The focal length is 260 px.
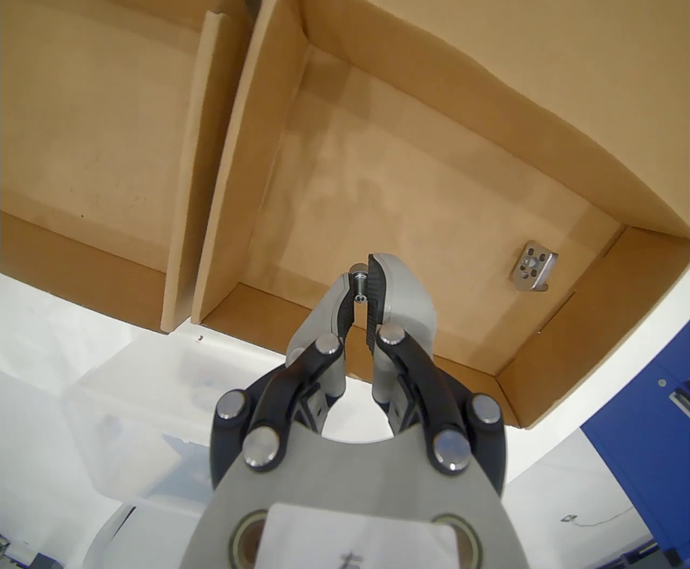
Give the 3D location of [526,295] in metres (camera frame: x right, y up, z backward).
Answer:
(0.164, -0.025, -0.252)

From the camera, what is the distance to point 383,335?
0.288 feet

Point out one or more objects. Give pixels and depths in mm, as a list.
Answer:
- metal bracket (532, 266): 221 mm
- small bolt (358, 284): 126 mm

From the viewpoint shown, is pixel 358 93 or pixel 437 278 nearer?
pixel 358 93

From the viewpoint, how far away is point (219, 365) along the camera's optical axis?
291 mm

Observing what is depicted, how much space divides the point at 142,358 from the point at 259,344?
0.564 ft

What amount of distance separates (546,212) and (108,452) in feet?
1.666

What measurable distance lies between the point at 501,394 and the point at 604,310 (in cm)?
12.7

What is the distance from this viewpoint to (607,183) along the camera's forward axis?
17.4cm

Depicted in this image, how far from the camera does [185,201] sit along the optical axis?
0.146 m

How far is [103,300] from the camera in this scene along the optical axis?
0.187m

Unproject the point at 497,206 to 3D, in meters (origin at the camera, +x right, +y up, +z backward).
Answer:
(0.116, 0.052, -0.215)

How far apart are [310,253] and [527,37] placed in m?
0.191

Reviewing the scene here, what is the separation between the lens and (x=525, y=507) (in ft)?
5.933

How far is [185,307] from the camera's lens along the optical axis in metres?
0.192

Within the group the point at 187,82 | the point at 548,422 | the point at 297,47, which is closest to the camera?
the point at 297,47

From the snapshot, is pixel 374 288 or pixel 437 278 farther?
pixel 437 278

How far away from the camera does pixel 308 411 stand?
0.252 feet
